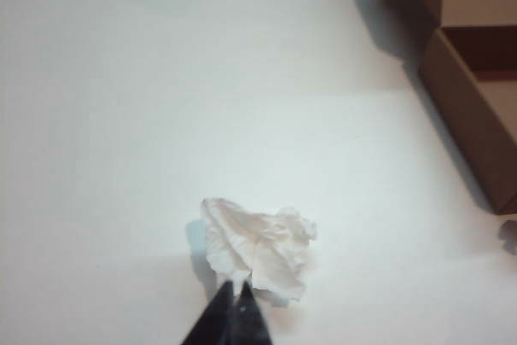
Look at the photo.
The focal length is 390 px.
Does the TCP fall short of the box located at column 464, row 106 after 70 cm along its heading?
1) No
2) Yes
1) No
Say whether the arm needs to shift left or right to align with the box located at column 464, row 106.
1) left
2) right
2) right
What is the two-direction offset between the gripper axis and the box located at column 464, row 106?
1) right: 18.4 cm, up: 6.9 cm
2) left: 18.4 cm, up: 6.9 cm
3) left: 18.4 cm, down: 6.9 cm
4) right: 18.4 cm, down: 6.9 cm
4) right: 18.4 cm, down: 6.9 cm
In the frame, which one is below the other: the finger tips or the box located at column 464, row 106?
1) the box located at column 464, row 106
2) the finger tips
2) the finger tips
